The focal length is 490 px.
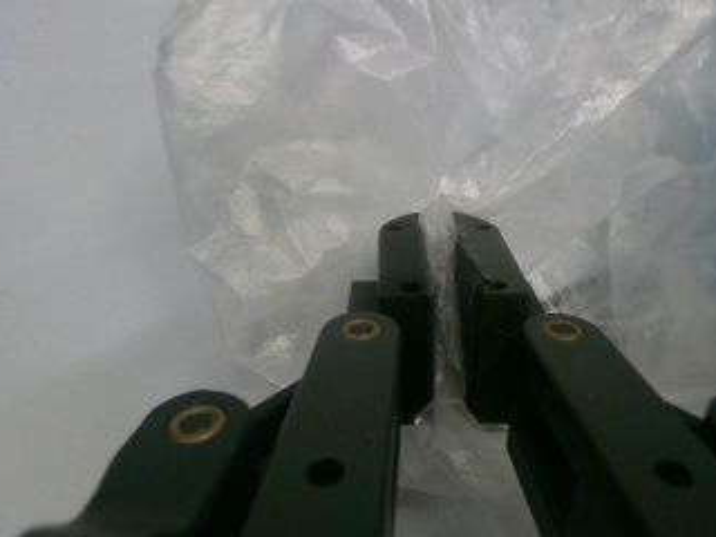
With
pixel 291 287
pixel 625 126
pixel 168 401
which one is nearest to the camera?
pixel 168 401

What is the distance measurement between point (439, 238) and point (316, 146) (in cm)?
3.9

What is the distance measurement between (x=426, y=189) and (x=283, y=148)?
0.036 metres

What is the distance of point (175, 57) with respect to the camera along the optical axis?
12.1 cm

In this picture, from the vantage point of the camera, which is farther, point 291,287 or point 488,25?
point 488,25

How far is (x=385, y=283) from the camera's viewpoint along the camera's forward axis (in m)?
0.084

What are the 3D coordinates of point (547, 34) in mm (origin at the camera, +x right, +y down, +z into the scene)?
(53, -65, 131)

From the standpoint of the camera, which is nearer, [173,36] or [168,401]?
[168,401]

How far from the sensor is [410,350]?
8.3 centimetres

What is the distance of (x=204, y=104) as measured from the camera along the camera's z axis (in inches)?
4.71

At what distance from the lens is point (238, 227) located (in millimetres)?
112

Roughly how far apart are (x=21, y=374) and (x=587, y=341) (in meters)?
0.116

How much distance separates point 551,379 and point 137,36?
15.3 centimetres

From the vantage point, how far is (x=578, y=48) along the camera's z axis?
0.131 meters

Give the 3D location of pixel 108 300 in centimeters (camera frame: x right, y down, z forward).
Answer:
(-5.8, 0.8, 11.9)

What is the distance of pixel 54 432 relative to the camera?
4.19 inches

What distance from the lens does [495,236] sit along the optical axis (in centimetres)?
9.6
